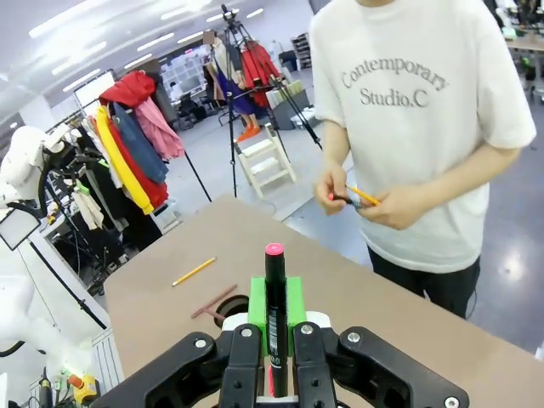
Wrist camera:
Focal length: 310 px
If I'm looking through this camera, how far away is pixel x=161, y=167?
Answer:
201 cm
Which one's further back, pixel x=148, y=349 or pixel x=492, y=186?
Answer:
Pixel x=492, y=186
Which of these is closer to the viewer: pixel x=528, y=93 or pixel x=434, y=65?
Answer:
Pixel x=434, y=65
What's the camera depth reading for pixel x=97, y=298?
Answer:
269 cm
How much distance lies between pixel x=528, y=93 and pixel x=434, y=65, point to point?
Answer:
368 cm
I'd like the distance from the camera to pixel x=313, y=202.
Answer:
271 cm
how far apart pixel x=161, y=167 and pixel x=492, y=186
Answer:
245 cm
